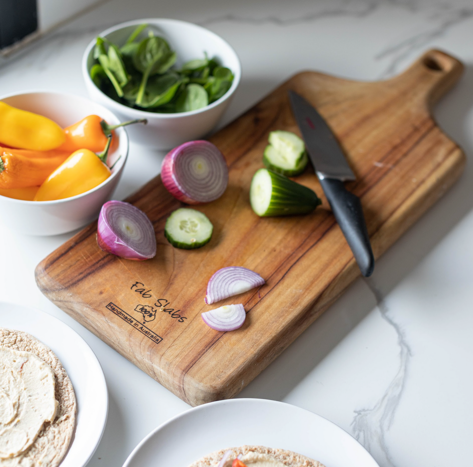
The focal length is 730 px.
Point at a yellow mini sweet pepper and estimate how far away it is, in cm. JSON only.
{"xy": [76, 174], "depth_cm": 64.9}
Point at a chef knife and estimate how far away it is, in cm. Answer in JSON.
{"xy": [334, 179], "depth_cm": 72.3}
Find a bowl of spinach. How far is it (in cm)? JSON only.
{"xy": [161, 78], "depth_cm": 76.4}
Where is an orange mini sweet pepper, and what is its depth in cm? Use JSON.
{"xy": [91, 134], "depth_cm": 67.6}
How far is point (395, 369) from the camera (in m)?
0.642
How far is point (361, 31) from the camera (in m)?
0.976
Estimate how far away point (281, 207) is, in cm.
68.8
